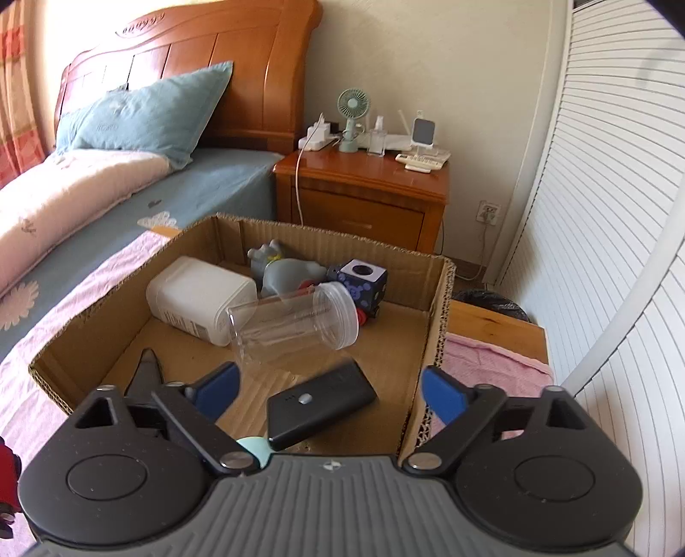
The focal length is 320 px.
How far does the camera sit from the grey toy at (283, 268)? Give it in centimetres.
28.0 cm
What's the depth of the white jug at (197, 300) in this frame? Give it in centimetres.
24.3 cm
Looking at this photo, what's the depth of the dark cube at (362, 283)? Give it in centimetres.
25.7 cm
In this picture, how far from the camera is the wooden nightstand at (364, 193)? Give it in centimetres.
80.4 cm
